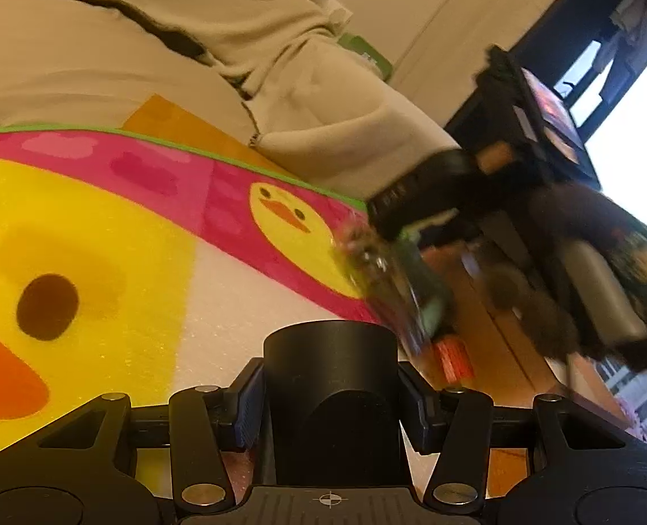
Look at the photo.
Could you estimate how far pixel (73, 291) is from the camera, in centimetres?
14.1 cm
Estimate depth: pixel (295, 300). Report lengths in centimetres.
24.4 cm
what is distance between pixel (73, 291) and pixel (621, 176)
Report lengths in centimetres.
298.1 cm
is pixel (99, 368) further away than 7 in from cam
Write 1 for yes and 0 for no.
0
